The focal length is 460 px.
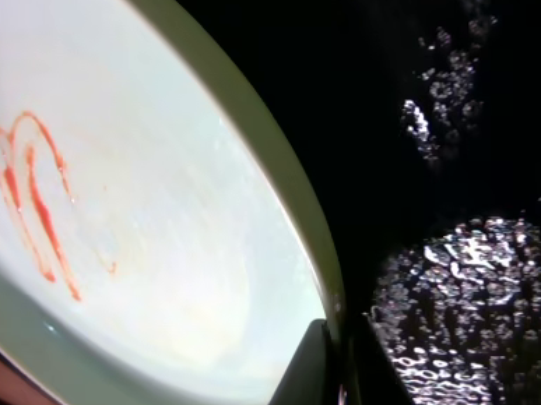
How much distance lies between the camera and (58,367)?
20.1 centimetres

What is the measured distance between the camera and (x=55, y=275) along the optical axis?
0.18m

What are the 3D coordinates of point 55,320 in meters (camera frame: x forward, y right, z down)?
(0.198, -0.087, 0.048)

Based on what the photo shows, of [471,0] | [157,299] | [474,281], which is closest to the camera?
[471,0]

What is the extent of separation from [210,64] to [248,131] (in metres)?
0.02

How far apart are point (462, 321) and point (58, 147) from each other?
12.1 cm

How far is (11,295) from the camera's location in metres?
0.20

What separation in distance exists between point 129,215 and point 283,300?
0.175 feet

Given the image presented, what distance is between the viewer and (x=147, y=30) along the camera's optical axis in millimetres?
100

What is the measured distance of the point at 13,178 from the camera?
16.0 cm

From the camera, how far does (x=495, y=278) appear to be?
0.09 metres

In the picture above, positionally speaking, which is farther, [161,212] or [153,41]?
[161,212]

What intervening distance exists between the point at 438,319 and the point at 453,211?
0.03 meters

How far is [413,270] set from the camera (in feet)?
0.34

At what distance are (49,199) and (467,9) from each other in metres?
0.14

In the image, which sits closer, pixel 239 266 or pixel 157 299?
pixel 239 266

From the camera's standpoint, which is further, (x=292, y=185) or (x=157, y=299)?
(x=157, y=299)

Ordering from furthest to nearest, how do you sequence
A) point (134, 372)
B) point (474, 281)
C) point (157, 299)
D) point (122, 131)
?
point (134, 372) → point (157, 299) → point (122, 131) → point (474, 281)

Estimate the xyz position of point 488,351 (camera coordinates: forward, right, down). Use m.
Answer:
(0.105, 0.053, 0.036)

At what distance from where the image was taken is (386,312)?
114 millimetres

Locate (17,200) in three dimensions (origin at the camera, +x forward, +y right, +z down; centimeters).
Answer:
(16.5, -8.5, -0.1)

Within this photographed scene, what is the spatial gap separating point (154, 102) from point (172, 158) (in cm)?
1.5

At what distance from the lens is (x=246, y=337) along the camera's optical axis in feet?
0.45
